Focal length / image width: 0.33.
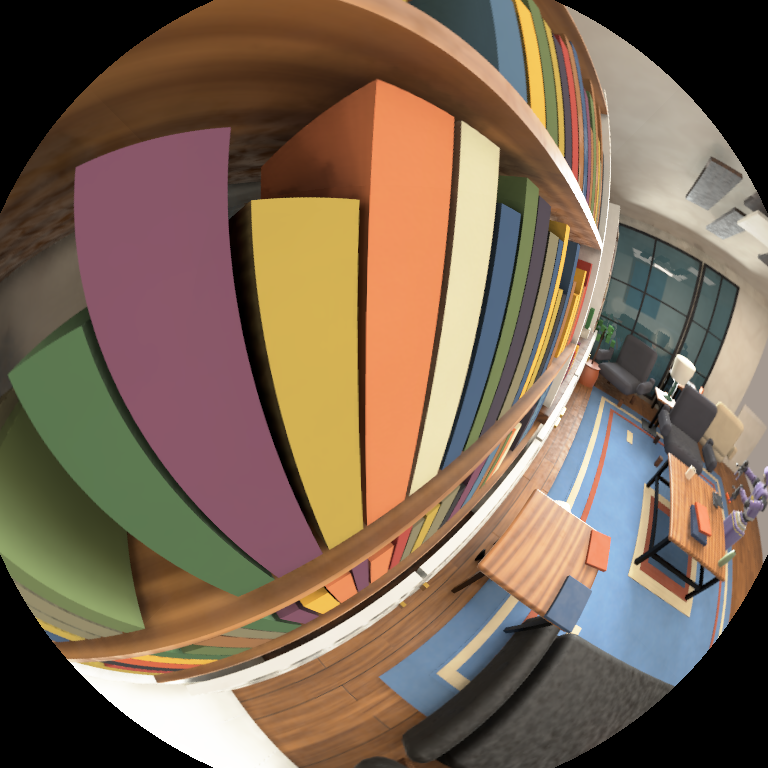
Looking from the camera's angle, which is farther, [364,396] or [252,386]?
[364,396]

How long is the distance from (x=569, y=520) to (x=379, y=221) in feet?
4.626

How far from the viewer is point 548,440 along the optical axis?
7.100 ft

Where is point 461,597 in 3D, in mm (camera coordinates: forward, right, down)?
(1069, 457, 1259)

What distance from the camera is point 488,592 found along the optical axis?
1066 mm

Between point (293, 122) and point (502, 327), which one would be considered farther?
point (502, 327)

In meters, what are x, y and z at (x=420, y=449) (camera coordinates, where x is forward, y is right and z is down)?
(0.225, 0.033, 0.060)

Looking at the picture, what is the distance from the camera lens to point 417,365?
6.27 inches

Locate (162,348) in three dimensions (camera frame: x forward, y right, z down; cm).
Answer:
(6.1, -7.3, -1.2)

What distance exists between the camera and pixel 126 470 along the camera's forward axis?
0.201ft

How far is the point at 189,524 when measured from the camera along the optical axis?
9.3cm

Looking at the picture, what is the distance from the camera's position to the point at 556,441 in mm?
2147

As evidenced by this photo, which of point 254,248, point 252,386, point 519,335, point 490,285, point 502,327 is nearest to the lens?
point 254,248

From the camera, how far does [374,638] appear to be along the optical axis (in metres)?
0.868

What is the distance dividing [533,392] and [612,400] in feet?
12.812

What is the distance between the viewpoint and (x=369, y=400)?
0.473 feet

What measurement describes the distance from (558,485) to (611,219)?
2591mm

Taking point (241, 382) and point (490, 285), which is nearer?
point (241, 382)

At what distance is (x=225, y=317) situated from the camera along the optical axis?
73 mm

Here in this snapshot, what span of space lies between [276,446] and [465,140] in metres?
0.245

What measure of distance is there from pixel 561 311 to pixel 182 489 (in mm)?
598

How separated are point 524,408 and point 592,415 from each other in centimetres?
316.8

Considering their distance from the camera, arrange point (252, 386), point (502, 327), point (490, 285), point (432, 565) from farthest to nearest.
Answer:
1. point (432, 565)
2. point (502, 327)
3. point (490, 285)
4. point (252, 386)
